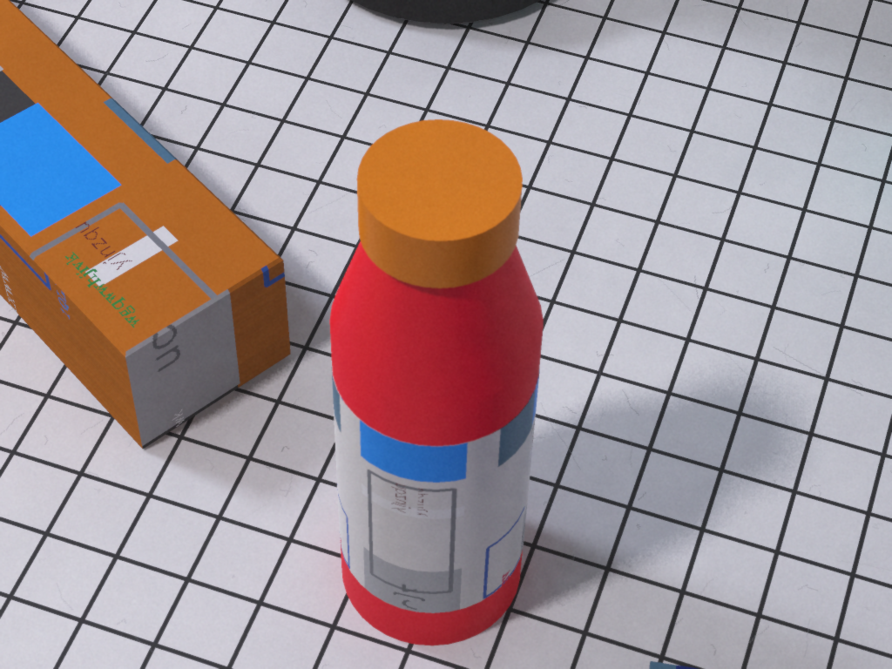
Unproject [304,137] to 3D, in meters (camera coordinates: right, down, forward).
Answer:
(-0.040, -0.056, 0.535)

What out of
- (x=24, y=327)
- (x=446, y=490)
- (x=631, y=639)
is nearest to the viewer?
(x=446, y=490)

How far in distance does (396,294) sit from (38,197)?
150mm

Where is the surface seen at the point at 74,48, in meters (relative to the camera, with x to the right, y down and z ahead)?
(-0.109, -0.084, 0.556)

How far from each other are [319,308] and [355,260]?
13.6cm

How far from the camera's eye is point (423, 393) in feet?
1.185

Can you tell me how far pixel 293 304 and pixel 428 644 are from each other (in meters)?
0.107

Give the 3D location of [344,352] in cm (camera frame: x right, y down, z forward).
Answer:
(-2.0, 0.3, 36.8)

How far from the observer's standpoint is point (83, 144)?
0.479 m

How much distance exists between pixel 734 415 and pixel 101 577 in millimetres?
161

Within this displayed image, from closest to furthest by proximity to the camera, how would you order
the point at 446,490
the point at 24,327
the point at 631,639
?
the point at 446,490
the point at 631,639
the point at 24,327

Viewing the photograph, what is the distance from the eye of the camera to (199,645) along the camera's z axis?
17.11 inches

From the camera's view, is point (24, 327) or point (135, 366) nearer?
point (135, 366)

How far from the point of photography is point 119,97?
544 millimetres

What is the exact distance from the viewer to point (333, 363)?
14.92 inches

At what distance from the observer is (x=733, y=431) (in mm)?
475

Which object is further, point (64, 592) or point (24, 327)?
point (24, 327)

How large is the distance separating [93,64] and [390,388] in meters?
0.228

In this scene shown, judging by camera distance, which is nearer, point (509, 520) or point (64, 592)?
point (509, 520)

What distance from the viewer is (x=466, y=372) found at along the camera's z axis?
1.179 ft

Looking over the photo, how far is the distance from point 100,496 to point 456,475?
11.6 cm

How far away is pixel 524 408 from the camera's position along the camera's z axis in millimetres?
380

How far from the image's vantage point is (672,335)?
1.618 ft
